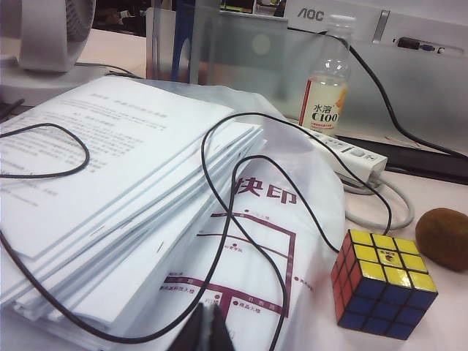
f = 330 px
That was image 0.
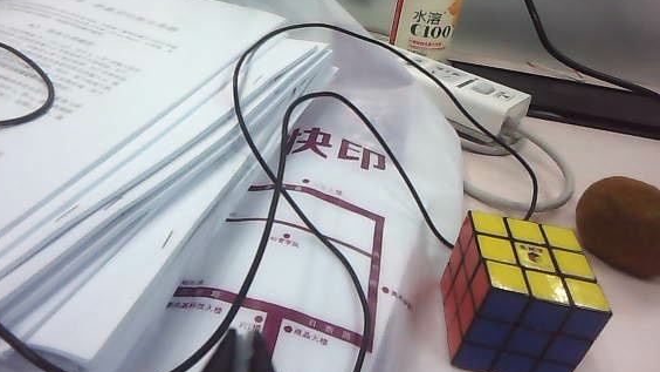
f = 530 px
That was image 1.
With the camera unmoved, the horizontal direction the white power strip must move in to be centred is left.
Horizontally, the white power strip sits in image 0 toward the right.
